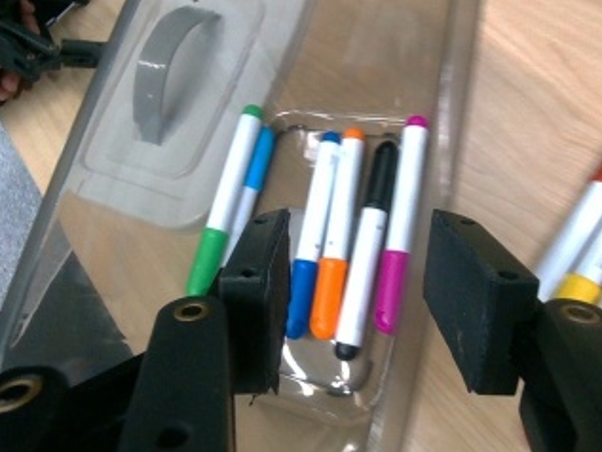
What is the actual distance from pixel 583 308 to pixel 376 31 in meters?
0.290

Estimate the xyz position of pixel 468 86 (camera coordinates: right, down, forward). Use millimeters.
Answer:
(113, -94, 273)

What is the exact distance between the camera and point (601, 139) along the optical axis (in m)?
0.237

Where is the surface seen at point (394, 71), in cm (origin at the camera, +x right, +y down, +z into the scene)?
(6.7, -11.2, 29.4)

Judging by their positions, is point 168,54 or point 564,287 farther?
point 168,54

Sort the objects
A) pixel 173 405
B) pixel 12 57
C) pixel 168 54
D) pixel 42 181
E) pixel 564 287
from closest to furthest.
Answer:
1. pixel 173 405
2. pixel 564 287
3. pixel 168 54
4. pixel 12 57
5. pixel 42 181

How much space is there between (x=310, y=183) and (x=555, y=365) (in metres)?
0.236

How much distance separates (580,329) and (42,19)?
508 mm

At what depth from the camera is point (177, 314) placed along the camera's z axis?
0.069 m

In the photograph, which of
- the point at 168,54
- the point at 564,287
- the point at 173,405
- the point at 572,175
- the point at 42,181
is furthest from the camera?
the point at 42,181

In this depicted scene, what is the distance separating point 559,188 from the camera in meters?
0.237

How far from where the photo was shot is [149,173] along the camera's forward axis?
329mm

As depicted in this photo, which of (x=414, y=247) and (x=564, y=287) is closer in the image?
(x=564, y=287)

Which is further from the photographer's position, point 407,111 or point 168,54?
point 168,54

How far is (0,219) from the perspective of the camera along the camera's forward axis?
128.6 cm

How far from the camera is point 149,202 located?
1.056ft

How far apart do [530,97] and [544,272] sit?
11.6 centimetres

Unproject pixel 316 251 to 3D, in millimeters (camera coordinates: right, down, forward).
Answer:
(9, 16, 253)

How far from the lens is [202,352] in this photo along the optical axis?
0.195 ft

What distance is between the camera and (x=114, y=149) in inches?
13.67

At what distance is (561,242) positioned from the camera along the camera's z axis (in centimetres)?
21.7

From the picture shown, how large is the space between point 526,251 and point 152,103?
0.278 metres

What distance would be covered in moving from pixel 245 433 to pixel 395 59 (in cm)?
27.2
